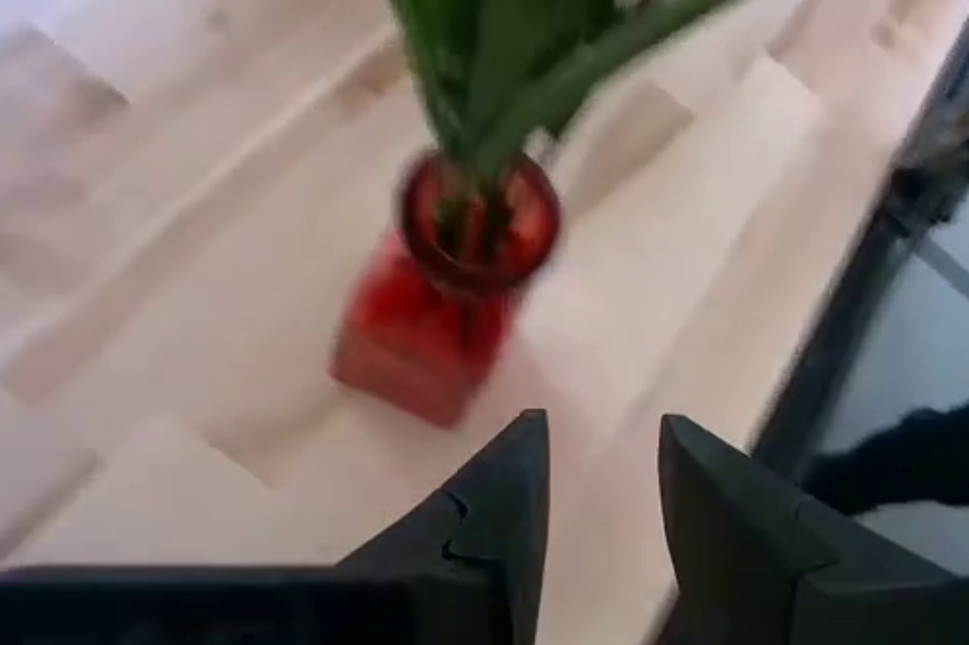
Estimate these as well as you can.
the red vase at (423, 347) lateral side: left
